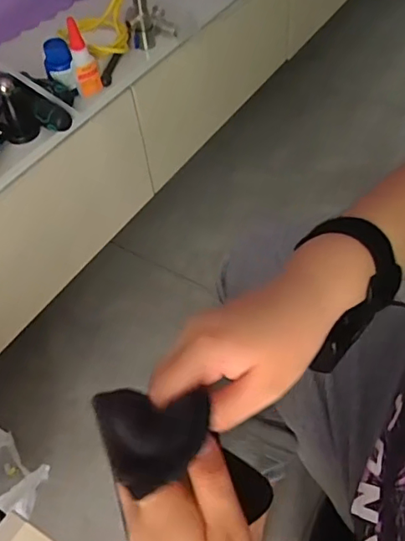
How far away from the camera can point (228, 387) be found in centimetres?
28.8

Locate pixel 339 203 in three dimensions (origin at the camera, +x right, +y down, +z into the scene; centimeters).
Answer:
(31.8, -15.7, 119.9)

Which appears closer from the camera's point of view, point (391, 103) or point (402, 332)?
point (402, 332)

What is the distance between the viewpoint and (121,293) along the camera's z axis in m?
1.03

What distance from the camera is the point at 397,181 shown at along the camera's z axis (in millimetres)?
397

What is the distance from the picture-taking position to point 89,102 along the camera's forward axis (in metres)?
0.73

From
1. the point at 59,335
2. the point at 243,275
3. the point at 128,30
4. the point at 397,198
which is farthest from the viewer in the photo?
the point at 59,335

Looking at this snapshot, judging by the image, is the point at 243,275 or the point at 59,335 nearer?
the point at 243,275

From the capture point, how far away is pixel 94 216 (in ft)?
2.79

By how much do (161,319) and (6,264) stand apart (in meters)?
0.35

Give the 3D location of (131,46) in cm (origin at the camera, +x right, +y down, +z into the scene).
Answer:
(-10.6, -33.7, 79.0)

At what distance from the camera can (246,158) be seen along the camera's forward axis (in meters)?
1.37

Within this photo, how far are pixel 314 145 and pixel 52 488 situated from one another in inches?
39.81

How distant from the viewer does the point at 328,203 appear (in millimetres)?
1203

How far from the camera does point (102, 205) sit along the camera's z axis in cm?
85.6

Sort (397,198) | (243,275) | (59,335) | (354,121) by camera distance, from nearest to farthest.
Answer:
(397,198) → (243,275) → (59,335) → (354,121)

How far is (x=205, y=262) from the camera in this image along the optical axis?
3.773 ft

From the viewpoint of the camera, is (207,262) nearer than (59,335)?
No

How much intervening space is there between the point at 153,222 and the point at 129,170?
336 millimetres

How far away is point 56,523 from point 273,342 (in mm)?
730

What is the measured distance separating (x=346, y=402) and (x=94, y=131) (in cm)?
51.7

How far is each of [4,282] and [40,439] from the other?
0.31m

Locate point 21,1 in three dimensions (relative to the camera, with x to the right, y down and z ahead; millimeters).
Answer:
(-287, -428, 845)
